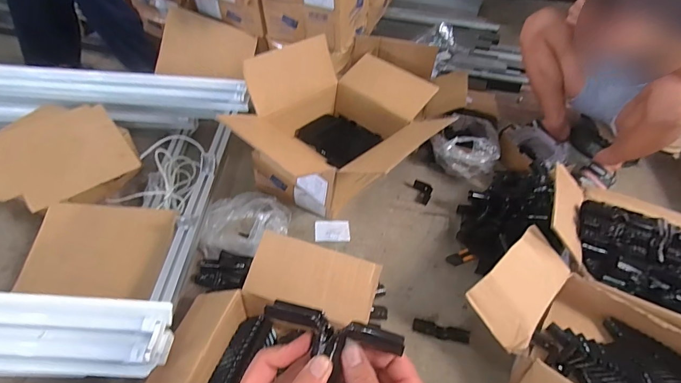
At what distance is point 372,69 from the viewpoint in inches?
43.00

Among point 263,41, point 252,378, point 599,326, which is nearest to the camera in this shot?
point 252,378

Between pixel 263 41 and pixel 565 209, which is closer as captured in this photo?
pixel 565 209

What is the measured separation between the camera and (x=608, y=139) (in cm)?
132.1

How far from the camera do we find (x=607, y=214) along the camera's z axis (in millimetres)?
892

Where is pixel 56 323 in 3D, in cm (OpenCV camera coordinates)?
(-50.2, 23.4, 67.4)

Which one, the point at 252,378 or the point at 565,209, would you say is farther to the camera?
the point at 565,209

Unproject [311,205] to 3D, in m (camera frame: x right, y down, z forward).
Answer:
(-0.080, 0.040, 1.068)

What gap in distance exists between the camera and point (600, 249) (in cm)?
86.9

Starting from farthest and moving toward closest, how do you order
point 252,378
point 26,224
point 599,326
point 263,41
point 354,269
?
point 263,41 > point 26,224 > point 599,326 > point 354,269 > point 252,378

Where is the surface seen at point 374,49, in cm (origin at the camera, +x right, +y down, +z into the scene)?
(12.7, -53.0, 141.0)

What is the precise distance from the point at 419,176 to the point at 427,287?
0.421m

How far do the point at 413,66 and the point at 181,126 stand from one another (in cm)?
84.6

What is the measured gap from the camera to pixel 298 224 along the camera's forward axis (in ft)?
3.462

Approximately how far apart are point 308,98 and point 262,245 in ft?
1.568

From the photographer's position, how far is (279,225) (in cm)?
92.8

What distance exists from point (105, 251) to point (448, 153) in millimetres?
991

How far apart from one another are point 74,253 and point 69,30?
3.539 feet

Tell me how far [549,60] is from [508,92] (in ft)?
1.289

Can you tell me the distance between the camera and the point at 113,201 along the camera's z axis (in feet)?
3.533

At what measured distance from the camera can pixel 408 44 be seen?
4.519 feet

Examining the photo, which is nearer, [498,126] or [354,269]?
[354,269]

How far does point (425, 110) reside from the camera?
1.288m
